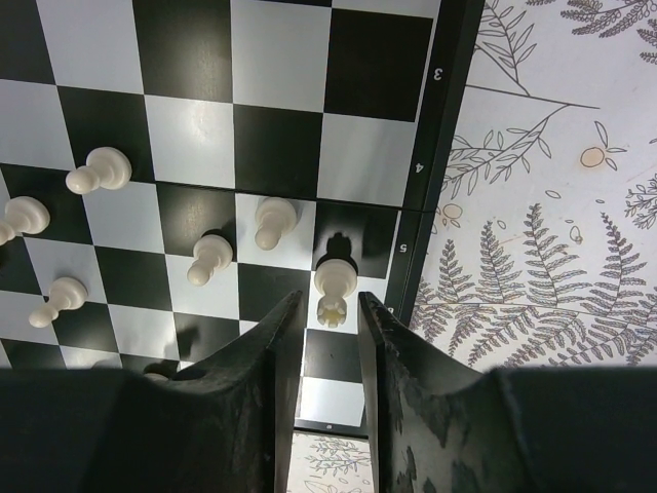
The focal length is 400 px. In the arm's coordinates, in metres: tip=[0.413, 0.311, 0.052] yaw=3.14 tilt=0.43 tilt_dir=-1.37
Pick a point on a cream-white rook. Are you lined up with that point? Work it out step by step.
Cream-white rook: at (336, 277)
Spot straight below the gripper: (327, 303)
Gap right in the picture ≈ 0.002 m
Gap up in the picture ≈ 0.003 m
Picture right, in the arm's axes = (cos(yaw), sin(yaw)) = (cos(3.14), sin(3.14)) = (-1.000, 0.002)
Picture up, in the arm's axes = (-sin(yaw), cos(yaw)) = (-0.002, -1.000)
Move = gap right × picture right + gap up × picture up = 0.002 × (-1.000, 0.002) + 0.003 × (-0.002, -1.000) = (-0.002, -0.003) m
Target = tip + move = (0.413, 0.311) + (-0.002, -0.003) = (0.411, 0.308) m
Length of the move = √((-0.002)² + (-0.003)²) = 0.004 m
Lined up (within 0.02 m)? 0.004 < 0.02, so yes
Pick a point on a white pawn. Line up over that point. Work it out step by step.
White pawn: at (108, 169)
Spot straight below the gripper: (327, 303)
Gap right in the picture ≈ -0.081 m
Gap up in the picture ≈ 0.046 m
Picture right, in the arm's axes = (cos(yaw), sin(yaw)) = (cos(3.14), sin(3.14)) = (-1.000, 0.002)
Picture up, in the arm's axes = (-sin(yaw), cos(yaw)) = (-0.002, -1.000)
Move = gap right × picture right + gap up × picture up = -0.081 × (-1.000, 0.002) + 0.046 × (-0.002, -1.000) = (0.081, -0.046) m
Target = tip + move = (0.413, 0.311) + (0.081, -0.046) = (0.494, 0.265) m
Length of the move = √(0.081² + (-0.046)²) = 0.093 m
Lined up to begin with (within 0.02 m)? 0.093 ≥ 0.02, so no
